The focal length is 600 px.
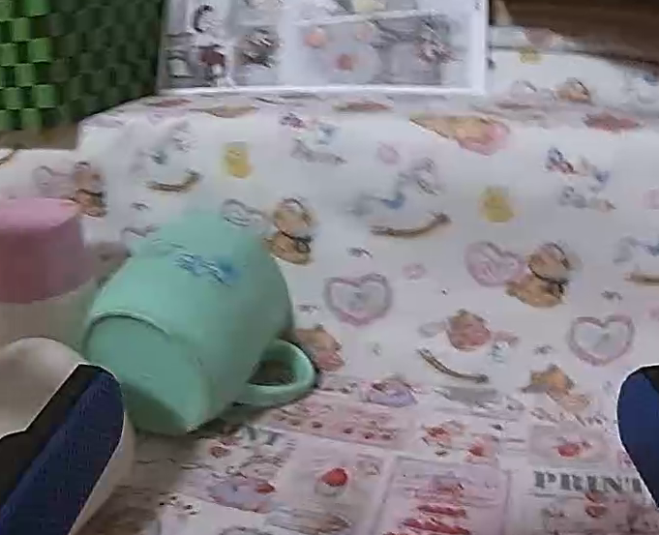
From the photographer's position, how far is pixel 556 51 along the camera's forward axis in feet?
1.13

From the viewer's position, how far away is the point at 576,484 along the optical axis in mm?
242

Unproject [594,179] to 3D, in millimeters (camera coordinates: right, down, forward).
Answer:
(122, -39, 254)

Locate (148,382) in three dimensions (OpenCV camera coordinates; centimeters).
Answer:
(-8.5, 5.5, 26.7)

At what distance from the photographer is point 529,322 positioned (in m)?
0.30

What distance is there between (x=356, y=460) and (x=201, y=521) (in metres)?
0.08

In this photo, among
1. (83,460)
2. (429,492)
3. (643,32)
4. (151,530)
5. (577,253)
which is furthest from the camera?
(643,32)

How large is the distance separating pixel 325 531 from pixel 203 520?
2.02 inches

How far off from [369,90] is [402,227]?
0.11m

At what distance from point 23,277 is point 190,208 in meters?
0.10

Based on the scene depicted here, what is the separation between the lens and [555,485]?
243 millimetres

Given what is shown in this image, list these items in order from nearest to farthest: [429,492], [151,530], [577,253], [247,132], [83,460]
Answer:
[83,460] < [151,530] < [429,492] < [577,253] < [247,132]

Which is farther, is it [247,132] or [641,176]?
[247,132]

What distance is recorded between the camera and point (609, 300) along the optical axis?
0.28 meters

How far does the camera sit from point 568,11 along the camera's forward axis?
34.0 centimetres

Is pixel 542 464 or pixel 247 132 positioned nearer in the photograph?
pixel 542 464

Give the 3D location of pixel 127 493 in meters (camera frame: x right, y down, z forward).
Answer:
(-0.092, 0.104, 0.247)

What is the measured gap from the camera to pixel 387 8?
35.8 centimetres

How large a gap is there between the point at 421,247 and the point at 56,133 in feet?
0.73

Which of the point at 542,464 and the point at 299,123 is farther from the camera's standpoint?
the point at 299,123

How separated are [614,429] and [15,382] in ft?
0.91

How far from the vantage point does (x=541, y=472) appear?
0.827 feet

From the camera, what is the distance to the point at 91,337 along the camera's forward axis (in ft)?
0.87
